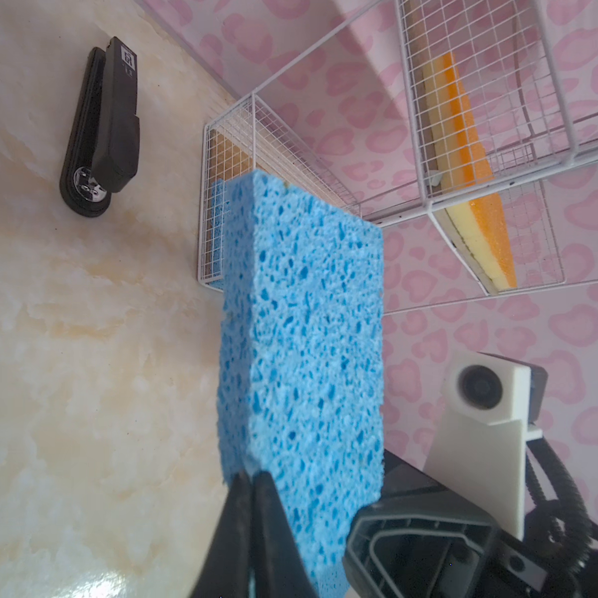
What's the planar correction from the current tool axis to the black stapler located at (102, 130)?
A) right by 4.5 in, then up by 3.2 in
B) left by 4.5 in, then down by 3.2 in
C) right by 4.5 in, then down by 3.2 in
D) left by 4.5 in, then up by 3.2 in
D
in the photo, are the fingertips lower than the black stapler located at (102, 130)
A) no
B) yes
B
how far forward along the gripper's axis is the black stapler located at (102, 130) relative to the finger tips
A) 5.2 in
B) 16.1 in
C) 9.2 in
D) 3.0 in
C
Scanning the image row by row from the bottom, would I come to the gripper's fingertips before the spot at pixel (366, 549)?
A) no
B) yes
A
